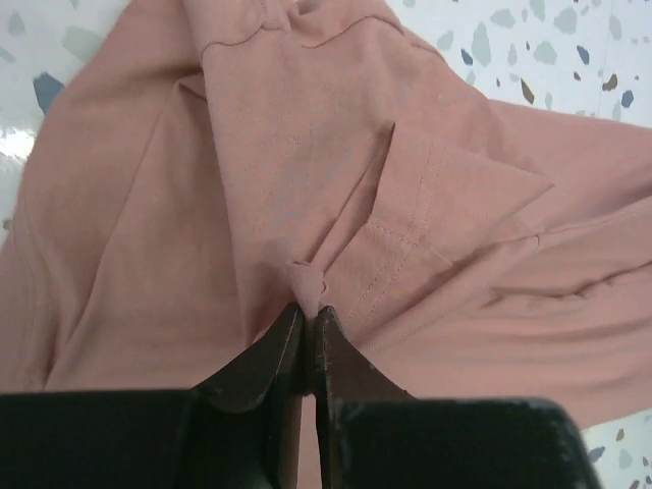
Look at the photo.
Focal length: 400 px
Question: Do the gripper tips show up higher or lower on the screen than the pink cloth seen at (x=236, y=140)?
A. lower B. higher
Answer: A. lower

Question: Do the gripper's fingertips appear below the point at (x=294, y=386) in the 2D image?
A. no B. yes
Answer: A. no

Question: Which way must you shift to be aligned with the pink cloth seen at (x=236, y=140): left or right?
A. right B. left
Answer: B. left

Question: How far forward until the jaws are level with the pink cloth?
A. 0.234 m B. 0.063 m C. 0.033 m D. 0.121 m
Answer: B. 0.063 m

